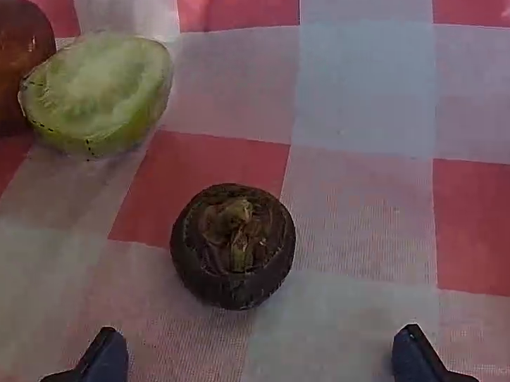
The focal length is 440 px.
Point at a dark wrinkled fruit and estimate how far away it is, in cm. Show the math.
Position in the image: (232, 240)
Edge pixels: (171, 236), (292, 257)
Apparent span = √((292 − 171)² + (257 − 236)²) = 123 px
True span ≈ 3.6 cm
Depth = focal length × true span ÷ apparent span = 440 × 3.6 ÷ 123 = 12.9 cm
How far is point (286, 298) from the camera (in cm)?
13.3
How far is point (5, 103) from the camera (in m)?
0.153
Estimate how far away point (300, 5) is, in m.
0.169
